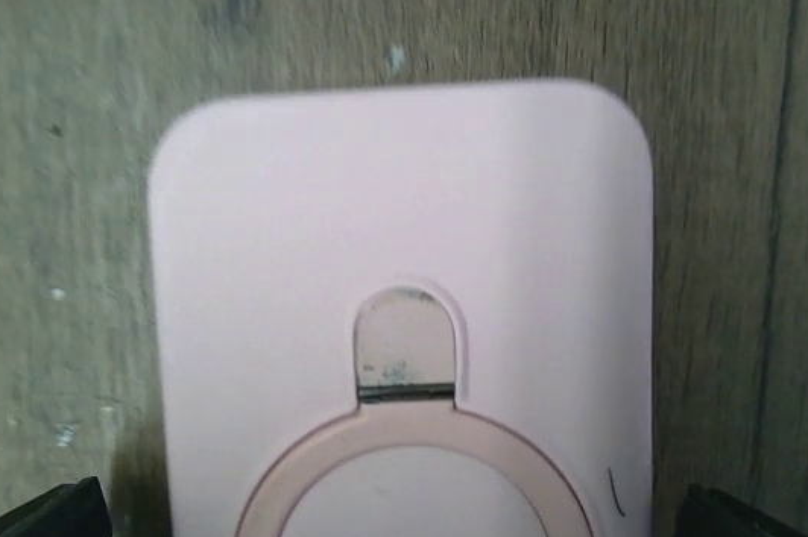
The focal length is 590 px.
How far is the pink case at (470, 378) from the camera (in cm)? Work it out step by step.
Real size ≈ 7.5 cm
Edge pixels: (162, 379), (651, 378)
Size in pixels = √((651 − 162)² + (379 − 378)²) = 489 px
Distance from the camera = focal length × real size / size in pixels = 590 × 7.5 / 489 = 9.0 cm
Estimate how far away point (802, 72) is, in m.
0.096
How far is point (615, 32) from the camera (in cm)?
9.6
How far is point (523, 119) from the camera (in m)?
0.086
